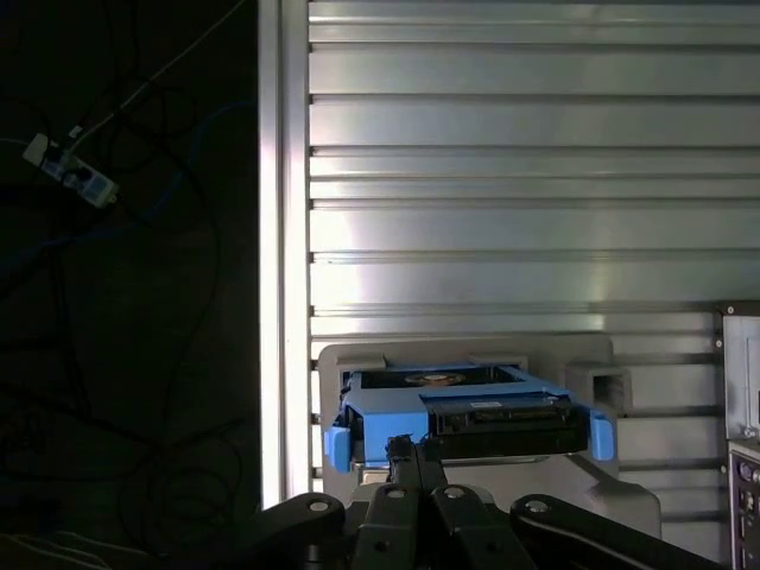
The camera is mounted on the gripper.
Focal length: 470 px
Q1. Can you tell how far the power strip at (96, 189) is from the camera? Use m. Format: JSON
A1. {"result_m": 1.105}

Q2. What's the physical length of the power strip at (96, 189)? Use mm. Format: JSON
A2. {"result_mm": 230}

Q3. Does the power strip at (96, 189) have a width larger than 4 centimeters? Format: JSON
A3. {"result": true}

